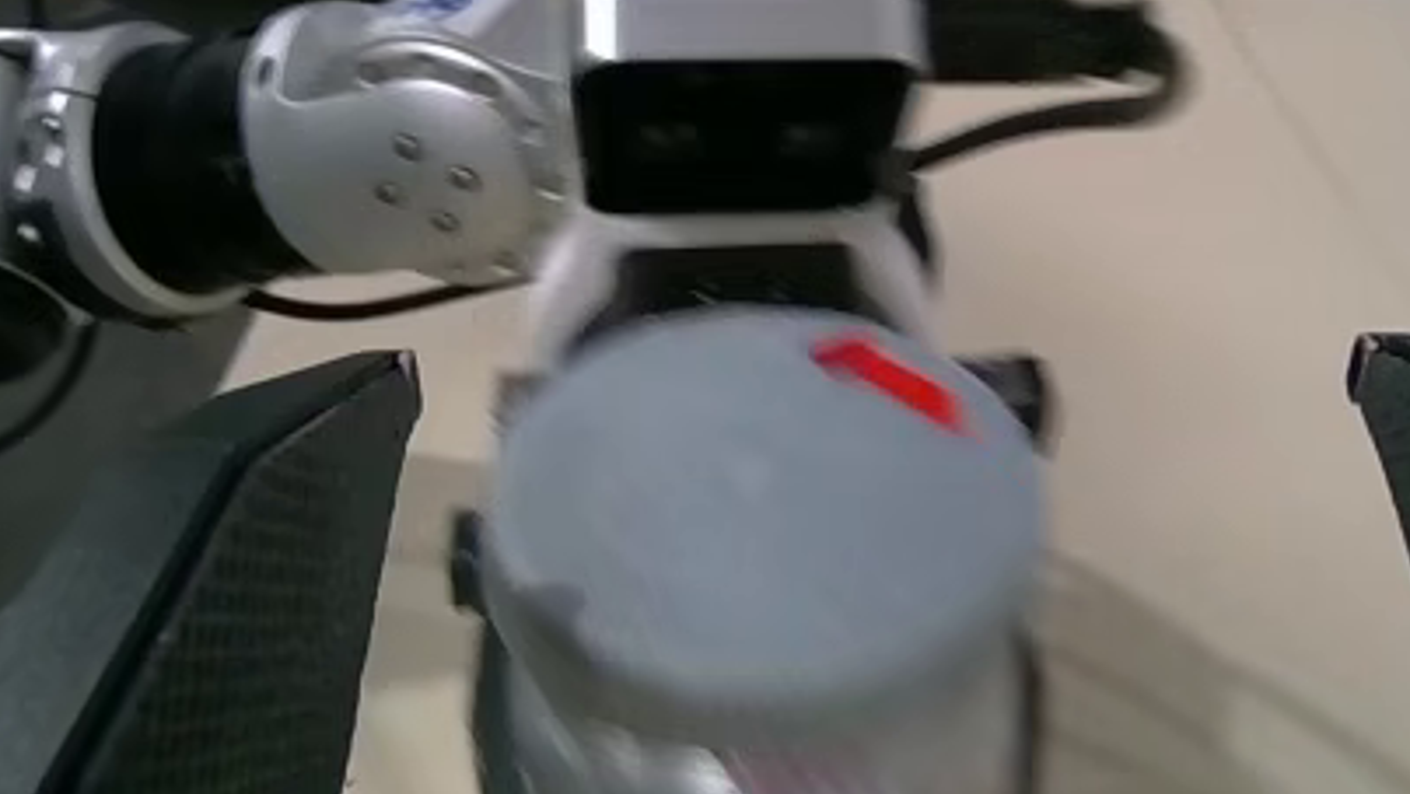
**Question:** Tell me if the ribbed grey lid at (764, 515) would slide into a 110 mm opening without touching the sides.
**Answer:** Yes

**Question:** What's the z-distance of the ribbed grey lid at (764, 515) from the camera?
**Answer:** About 4.5 in

